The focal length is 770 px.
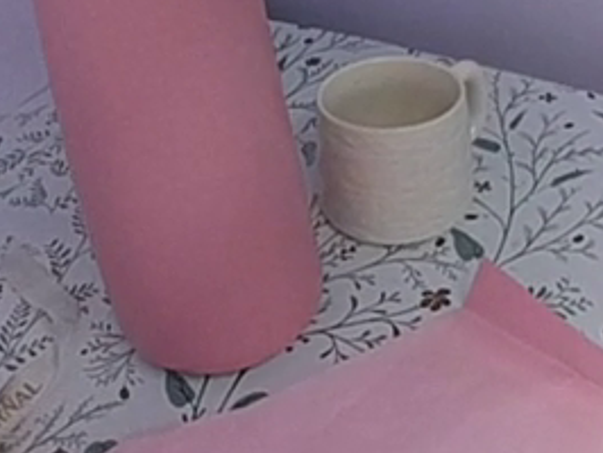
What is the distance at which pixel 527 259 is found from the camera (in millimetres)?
454

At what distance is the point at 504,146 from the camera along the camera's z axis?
543 mm

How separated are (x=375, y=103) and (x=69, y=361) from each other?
0.255m

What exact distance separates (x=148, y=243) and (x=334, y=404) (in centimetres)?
12.6

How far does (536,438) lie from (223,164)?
0.651 ft

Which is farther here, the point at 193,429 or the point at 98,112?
the point at 193,429

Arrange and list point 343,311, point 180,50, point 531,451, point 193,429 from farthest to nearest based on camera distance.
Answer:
point 343,311 > point 193,429 > point 531,451 > point 180,50

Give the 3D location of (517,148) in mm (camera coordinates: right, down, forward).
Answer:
(156, -57, 541)

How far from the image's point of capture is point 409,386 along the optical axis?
1.290 ft

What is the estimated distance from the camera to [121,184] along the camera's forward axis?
340 millimetres

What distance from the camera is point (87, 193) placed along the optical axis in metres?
0.360

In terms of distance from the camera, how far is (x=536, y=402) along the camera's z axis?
37.3cm

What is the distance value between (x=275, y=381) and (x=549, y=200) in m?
0.221

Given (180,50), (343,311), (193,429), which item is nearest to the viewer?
(180,50)

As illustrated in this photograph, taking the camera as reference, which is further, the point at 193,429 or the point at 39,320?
the point at 39,320

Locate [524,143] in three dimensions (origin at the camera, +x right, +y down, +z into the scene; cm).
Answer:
(16.2, -6.0, 54.3)

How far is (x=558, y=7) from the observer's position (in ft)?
2.071

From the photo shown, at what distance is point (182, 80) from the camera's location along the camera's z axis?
309 millimetres

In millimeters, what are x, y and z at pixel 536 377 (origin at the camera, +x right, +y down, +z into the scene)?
(121, 80, 385)

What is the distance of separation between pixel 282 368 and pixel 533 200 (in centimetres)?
20.5

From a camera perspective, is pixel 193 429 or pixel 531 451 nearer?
pixel 531 451

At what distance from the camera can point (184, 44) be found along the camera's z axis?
0.989 feet

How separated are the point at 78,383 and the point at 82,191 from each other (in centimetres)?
12.5
